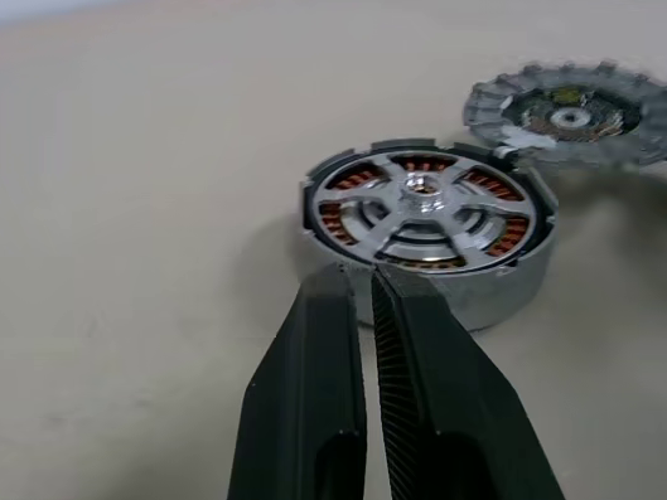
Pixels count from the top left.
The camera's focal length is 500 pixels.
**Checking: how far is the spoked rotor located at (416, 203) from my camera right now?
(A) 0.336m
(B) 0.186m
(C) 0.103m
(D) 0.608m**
(B)

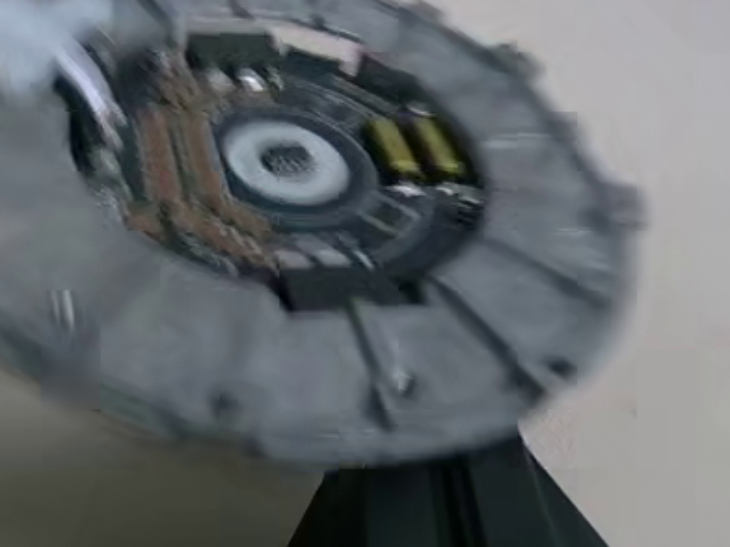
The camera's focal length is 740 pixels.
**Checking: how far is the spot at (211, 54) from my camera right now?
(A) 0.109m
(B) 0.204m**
(A)

